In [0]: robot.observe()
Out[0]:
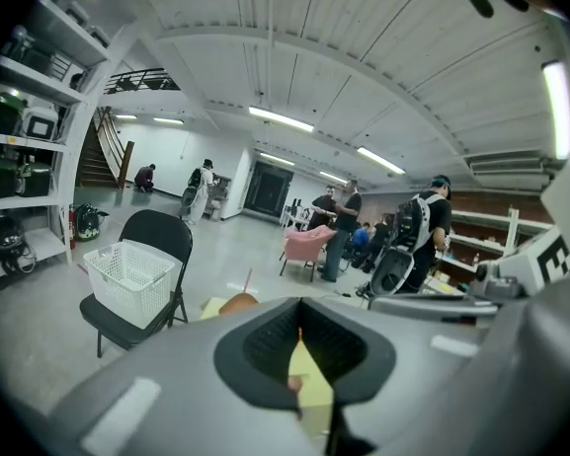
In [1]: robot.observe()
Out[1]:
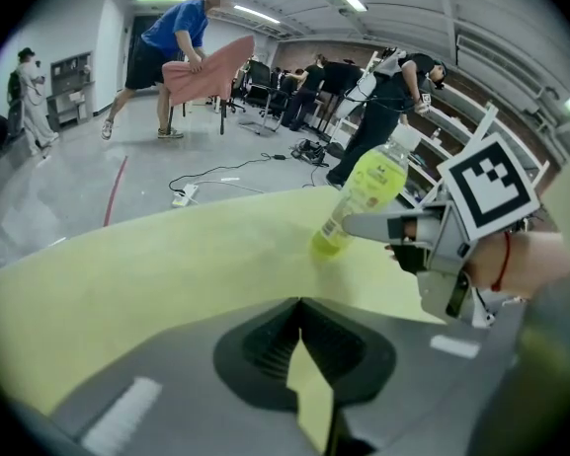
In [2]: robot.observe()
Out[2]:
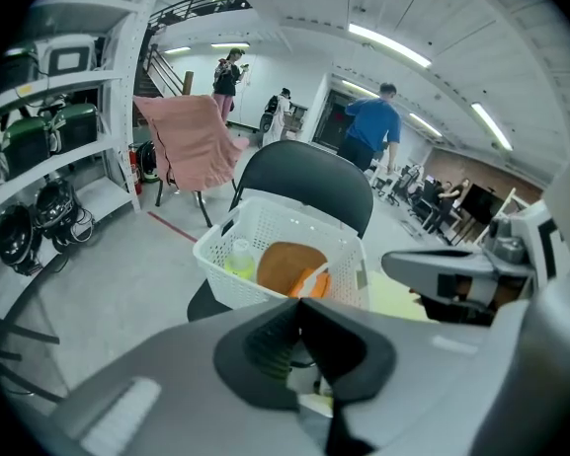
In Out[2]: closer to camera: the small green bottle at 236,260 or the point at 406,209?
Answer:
small green bottle at 236,260
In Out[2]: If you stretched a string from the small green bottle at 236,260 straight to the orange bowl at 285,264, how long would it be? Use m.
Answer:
0.23
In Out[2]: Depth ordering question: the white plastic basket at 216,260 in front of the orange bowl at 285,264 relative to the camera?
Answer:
Yes
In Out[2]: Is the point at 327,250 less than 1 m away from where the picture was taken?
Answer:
Yes
